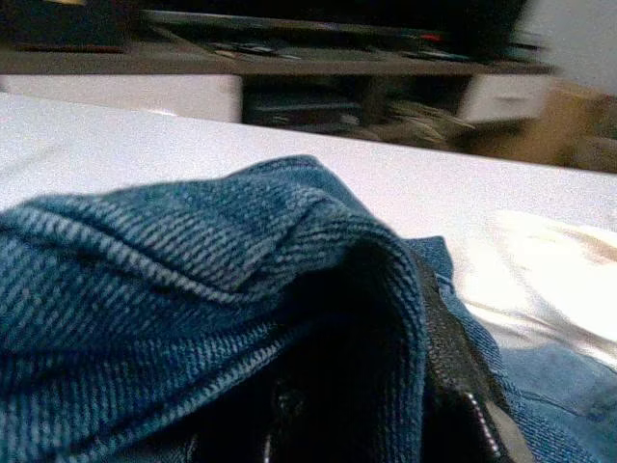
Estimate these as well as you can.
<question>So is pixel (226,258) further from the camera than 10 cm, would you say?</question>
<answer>No.</answer>
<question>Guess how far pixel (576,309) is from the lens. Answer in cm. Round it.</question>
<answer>21</answer>
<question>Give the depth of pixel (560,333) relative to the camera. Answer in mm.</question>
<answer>210</answer>
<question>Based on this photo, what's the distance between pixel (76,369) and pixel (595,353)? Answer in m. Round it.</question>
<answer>0.24</answer>
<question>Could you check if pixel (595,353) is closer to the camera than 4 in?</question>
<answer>No.</answer>
